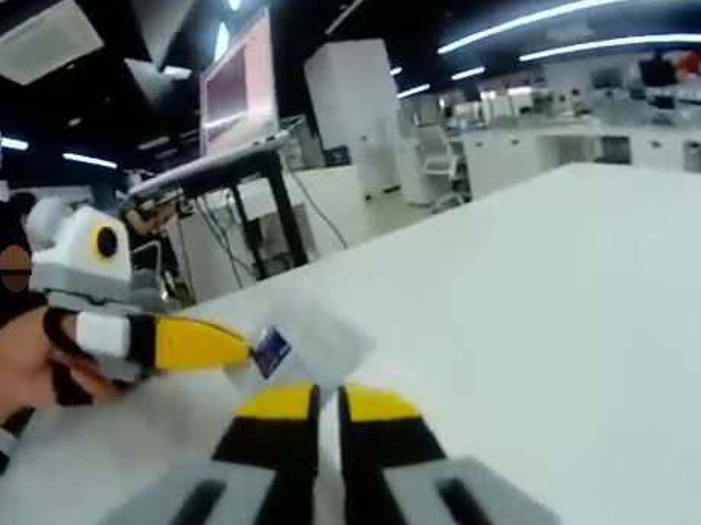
<question>i need the depth for the surface at (395,221)</question>
<answer>3207mm.</answer>
<question>i need the depth for the surface at (448,55)</question>
<answer>4430mm.</answer>
<question>i need the depth for the surface at (432,426)</question>
<answer>161mm.</answer>
<question>i need the depth for the surface at (486,434)</question>
<answer>145mm.</answer>
<question>i need the depth for the surface at (351,19)</question>
<answer>3441mm.</answer>
<question>i need the depth for the surface at (517,200)</question>
<answer>519mm.</answer>
